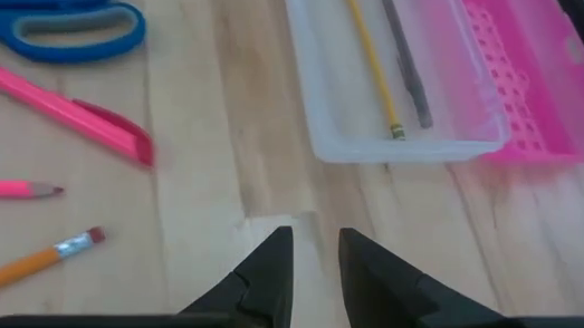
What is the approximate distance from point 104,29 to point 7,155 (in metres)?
0.091

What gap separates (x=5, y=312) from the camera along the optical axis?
14.6 cm

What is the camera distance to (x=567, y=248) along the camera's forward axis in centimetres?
27.2

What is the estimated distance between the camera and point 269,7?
0.269m

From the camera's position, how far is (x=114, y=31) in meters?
0.216

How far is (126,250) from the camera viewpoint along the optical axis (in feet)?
0.563

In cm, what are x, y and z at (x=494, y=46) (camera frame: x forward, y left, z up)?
(33.9, -18.4, 10.7)

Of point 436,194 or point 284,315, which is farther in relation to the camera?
point 436,194

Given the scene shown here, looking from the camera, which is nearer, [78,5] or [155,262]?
[155,262]

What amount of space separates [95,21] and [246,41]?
0.300 feet

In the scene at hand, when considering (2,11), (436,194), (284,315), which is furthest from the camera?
(436,194)

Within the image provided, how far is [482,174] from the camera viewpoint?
0.897ft

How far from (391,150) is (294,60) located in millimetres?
91

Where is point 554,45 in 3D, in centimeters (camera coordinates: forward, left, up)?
(34.3, -24.2, 10.9)

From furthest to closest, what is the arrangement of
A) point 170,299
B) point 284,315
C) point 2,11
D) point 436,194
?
1. point 436,194
2. point 2,11
3. point 170,299
4. point 284,315

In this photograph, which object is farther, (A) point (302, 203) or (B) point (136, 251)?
(A) point (302, 203)

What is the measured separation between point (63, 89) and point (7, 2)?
0.055m

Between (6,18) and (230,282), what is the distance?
209 millimetres

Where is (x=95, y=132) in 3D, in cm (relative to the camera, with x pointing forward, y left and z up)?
(18.2, 10.0, 1.6)

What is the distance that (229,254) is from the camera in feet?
0.614

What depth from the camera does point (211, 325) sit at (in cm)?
3.4

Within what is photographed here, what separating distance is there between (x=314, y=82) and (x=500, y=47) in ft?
0.673

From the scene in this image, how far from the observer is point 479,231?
0.250 meters
